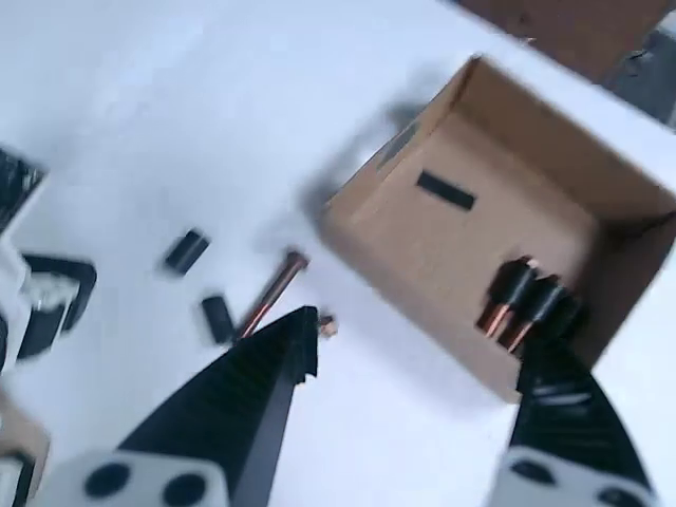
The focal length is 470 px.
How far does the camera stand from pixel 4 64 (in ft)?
1.254

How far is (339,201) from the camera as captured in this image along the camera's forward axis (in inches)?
12.79

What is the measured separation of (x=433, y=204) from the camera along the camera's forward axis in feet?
1.283

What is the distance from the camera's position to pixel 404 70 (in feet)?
1.436

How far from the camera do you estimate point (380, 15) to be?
0.456 m

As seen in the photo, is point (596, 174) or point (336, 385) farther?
point (596, 174)

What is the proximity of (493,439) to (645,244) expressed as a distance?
182mm

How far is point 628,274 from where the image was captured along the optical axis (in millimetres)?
341

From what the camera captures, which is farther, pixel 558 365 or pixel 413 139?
pixel 413 139

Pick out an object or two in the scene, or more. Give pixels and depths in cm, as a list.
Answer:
- cardboard box [453,226]: 38.7 cm

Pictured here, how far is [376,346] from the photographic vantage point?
346 millimetres

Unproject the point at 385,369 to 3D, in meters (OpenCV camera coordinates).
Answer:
(0.027, 0.083, 0.342)

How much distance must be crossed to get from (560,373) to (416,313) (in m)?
0.242

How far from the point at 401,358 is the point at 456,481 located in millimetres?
89

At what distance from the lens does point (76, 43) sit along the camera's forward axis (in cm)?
39.8

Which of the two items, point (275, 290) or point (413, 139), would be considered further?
point (413, 139)

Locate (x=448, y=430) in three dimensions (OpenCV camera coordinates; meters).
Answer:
(0.071, 0.124, 0.336)

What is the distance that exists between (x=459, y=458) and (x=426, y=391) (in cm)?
5.0
